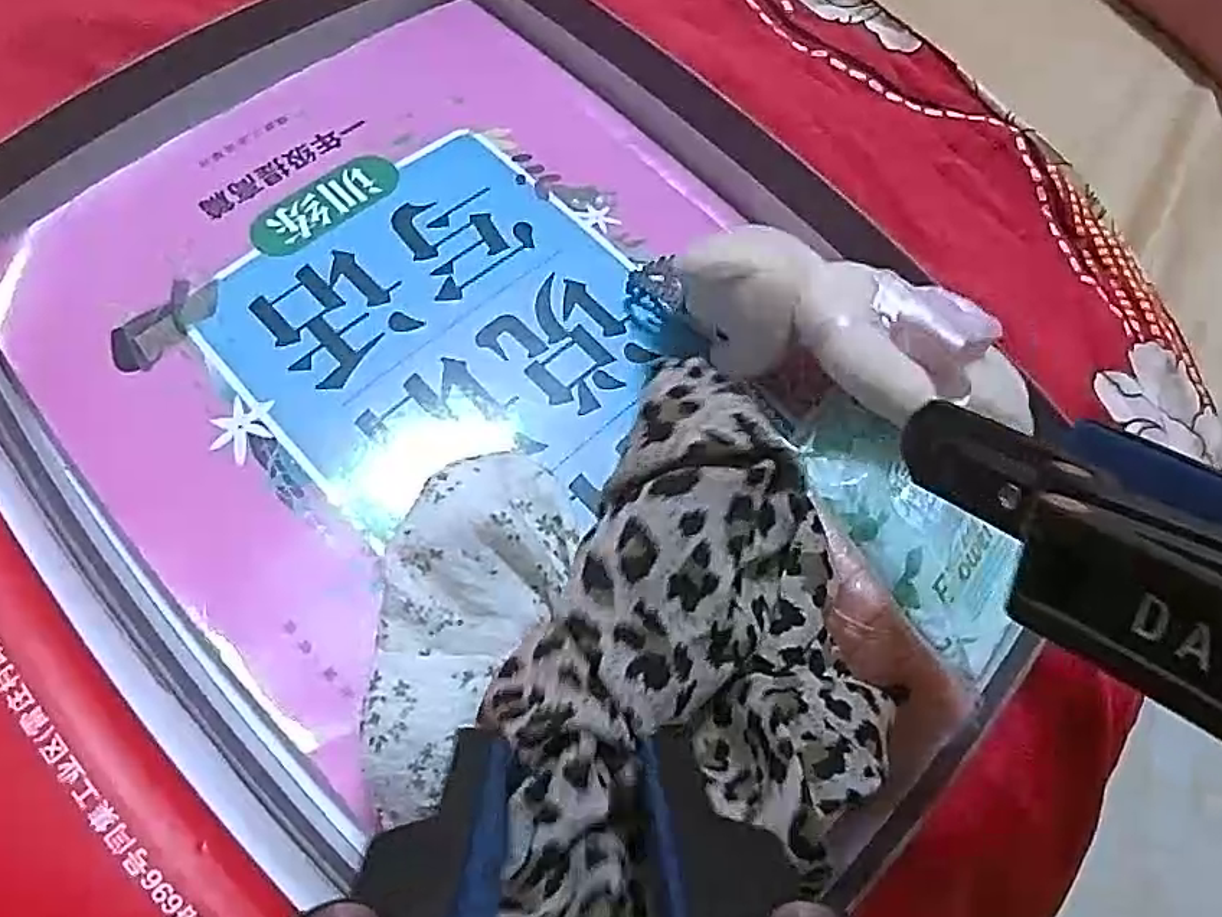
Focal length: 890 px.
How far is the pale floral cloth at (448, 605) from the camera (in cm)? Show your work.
Physical size ~ 6.4 cm
Endpoints: (361, 748), (538, 459)
Size in pixels = sqrt((538 - 361)**2 + (748 - 459)**2) = 339 px
Distance from the camera = focal length * physical size / size in pixels = 890 * 6.4 / 339 = 16.8 cm
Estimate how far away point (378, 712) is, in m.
0.154
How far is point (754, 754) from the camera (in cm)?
13.6
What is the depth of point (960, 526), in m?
0.211
